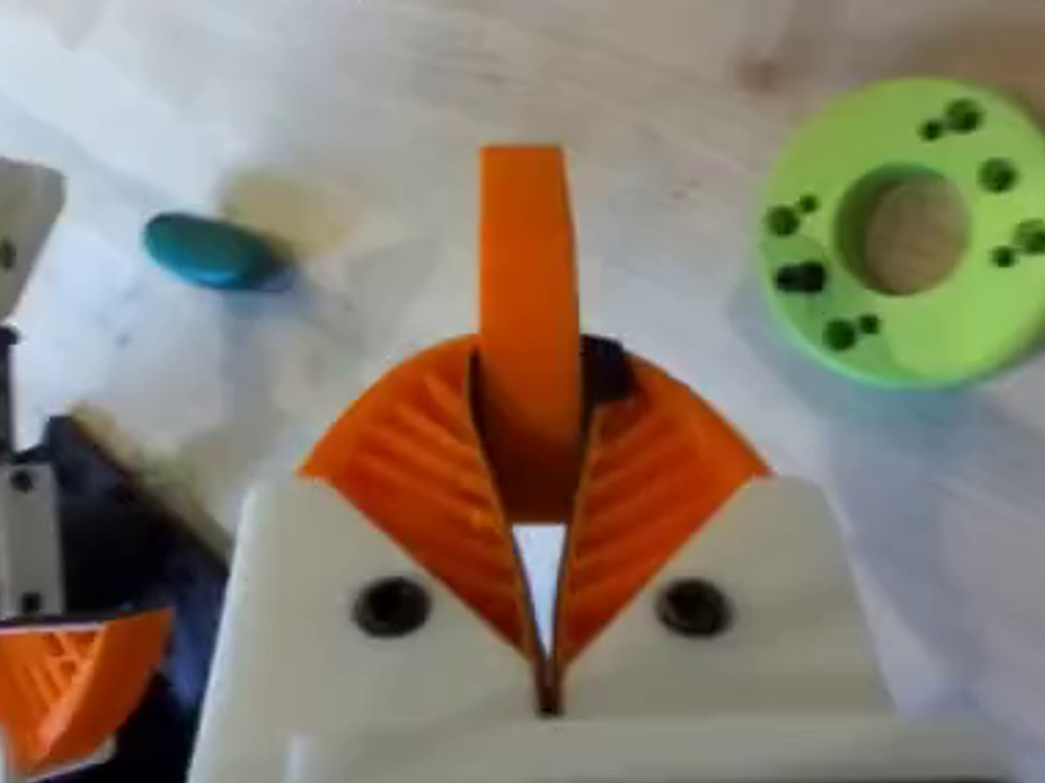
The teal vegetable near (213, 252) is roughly 3.3 centimetres across.
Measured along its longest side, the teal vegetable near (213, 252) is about 7.2 centimetres.
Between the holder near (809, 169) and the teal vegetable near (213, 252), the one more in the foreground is the holder.
